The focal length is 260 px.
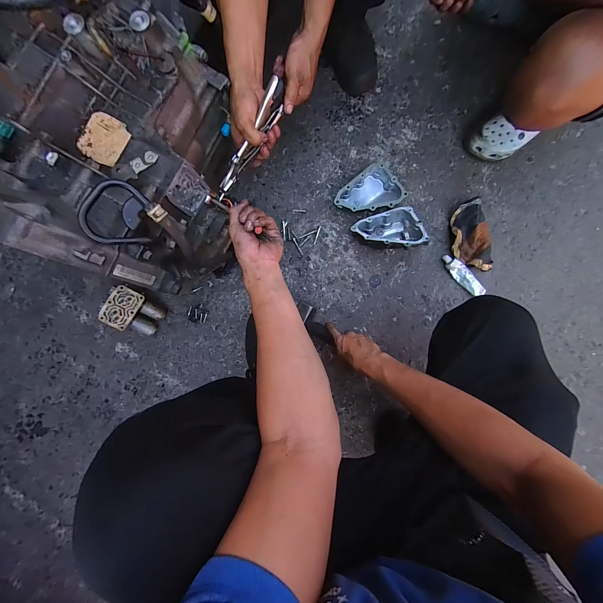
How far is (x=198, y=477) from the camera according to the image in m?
0.205

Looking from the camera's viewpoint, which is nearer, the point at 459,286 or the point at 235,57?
the point at 235,57

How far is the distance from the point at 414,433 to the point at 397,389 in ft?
0.209

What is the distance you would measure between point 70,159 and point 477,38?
36.19 inches

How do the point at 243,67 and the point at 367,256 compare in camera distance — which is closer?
the point at 243,67

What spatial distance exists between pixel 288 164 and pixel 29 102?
19.13 inches

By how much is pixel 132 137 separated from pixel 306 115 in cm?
48.1

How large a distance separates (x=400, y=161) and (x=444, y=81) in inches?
8.77

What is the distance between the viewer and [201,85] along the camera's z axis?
43.9cm

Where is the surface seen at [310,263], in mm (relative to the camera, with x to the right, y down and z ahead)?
(23, -100, 692)

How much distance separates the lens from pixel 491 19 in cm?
63.3

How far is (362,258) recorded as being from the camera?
0.684 m

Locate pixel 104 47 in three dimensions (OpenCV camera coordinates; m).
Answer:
(-0.224, -0.289, 0.298)

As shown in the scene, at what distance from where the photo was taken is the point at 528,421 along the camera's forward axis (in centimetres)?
35.0

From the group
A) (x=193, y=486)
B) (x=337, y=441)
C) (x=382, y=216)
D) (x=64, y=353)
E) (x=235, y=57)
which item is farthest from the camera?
(x=64, y=353)

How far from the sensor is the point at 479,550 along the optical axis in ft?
0.935

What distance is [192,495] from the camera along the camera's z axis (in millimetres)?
197

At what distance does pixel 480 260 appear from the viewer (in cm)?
62.0

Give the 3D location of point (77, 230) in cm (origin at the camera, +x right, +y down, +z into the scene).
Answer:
(-28.1, -8.9, 32.9)

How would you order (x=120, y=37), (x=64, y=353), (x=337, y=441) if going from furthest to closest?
(x=64, y=353)
(x=120, y=37)
(x=337, y=441)

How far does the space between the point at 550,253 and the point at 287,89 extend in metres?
0.725

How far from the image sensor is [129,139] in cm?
37.3

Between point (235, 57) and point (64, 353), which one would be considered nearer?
point (235, 57)
